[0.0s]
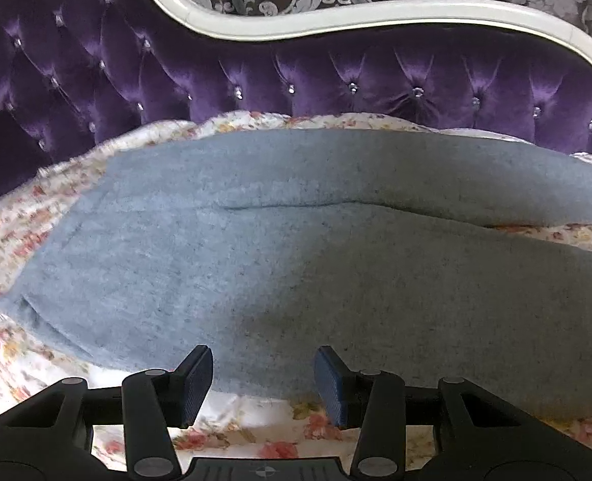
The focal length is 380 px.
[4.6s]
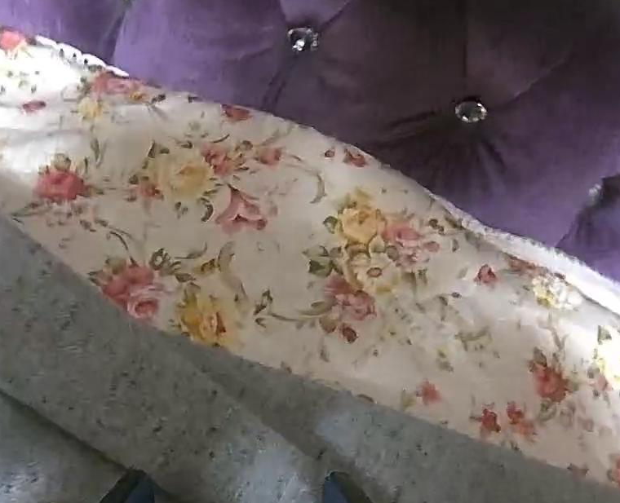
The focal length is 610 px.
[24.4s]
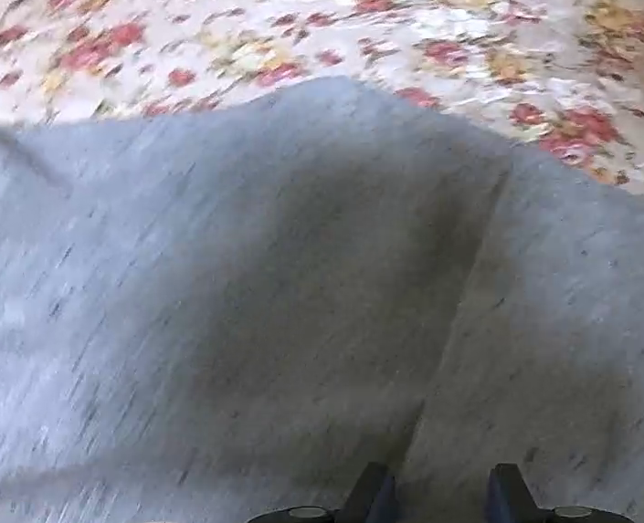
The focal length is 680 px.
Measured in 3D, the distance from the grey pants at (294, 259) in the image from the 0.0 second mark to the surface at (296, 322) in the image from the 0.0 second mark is 7 centimeters.
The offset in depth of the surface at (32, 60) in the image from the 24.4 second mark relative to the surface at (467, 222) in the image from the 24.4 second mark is 11 centimeters.
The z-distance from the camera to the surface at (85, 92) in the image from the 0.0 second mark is 61 centimeters.
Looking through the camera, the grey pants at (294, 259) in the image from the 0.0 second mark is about 34 centimeters away.
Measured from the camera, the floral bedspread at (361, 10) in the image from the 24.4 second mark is 38 centimeters away.
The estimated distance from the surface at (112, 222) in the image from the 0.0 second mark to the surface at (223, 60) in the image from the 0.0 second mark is 36 centimeters.
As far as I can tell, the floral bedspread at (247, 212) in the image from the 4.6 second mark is 28 centimeters from the camera.
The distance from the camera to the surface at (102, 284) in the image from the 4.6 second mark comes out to 23 centimeters.
